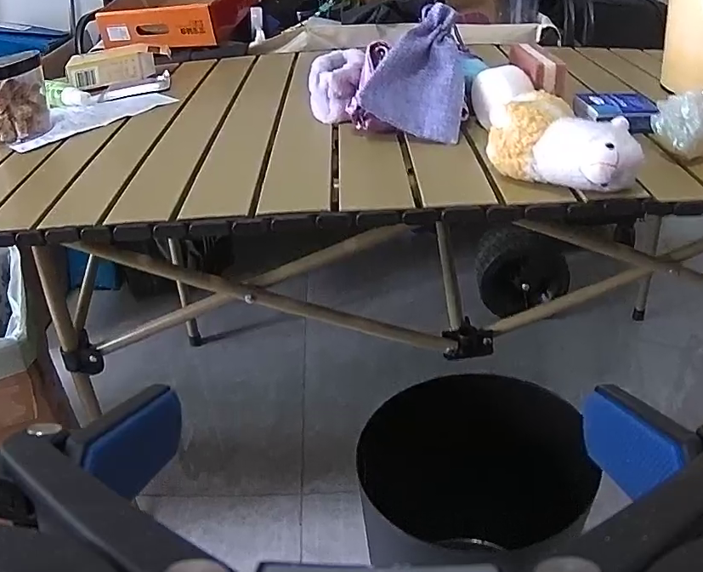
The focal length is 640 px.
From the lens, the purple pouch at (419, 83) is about 558 mm away.
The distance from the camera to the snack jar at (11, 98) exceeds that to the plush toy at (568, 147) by 195 mm.
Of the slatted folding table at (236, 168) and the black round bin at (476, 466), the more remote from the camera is the black round bin.
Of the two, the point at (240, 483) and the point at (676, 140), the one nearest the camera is the point at (676, 140).
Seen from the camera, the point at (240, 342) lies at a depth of 1139 mm.
